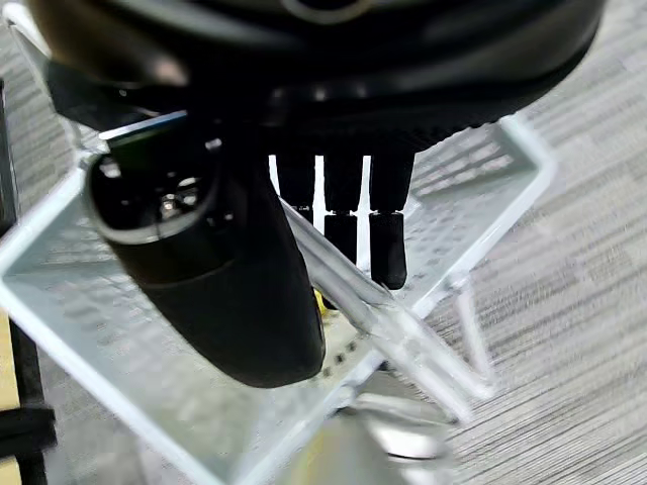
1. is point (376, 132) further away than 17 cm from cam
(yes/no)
no
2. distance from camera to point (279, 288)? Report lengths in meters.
0.072 m
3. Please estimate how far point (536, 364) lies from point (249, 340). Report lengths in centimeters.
62.9 cm
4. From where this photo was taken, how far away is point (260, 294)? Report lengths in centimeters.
6.9 cm
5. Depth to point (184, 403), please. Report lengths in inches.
9.9 in
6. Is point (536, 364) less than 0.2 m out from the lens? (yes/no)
no
